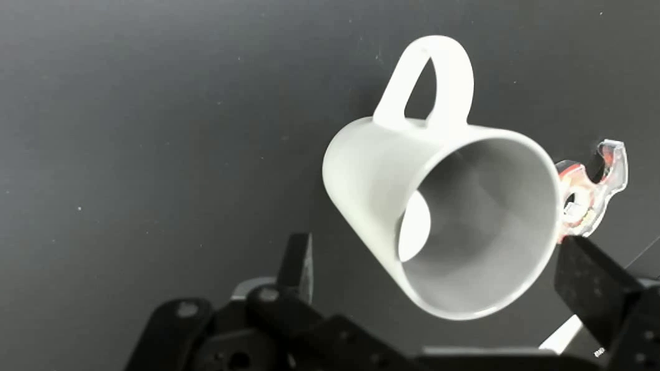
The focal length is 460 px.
1. So how far is the spot at [501, 266] from the spoon near [416, 225], in centimetres? Roughly is fine. Say it as you would aloud.
seven centimetres
2. For the spot at [417, 68] and the spoon near [416, 225], which is farther from the camera?
the spoon near [416, 225]
3. Who's closer to the camera, the spot at [501, 266] or the spot at [289, 180]?
the spot at [501, 266]
4. Check whether the distance from the camera to the spot at [404, 300] exceeds 20 centimetres.
yes
